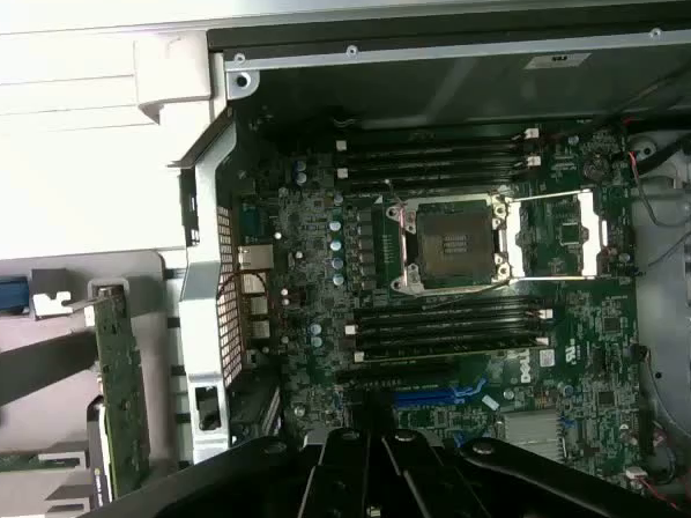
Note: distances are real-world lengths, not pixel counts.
measured distance the spot at pixel (517, 235) to the spot at pixel (166, 437)	32.0 cm
measured distance the spot at pixel (60, 217) to the spot at pixel (299, 254)	20.1 cm
measured distance the spot at pixel (625, 246) to the spot at pixel (665, 445)	16.3 cm
camera depth of the spot at pixel (60, 217)	36.6 cm
the spot at pixel (665, 445) distance from viewpoint	36.0 cm
viewer distance to the spot at pixel (384, 245)	35.2 cm
the spot at pixel (166, 437) range from camera	36.5 cm
the spot at pixel (299, 254) z distance from camera	34.3 cm
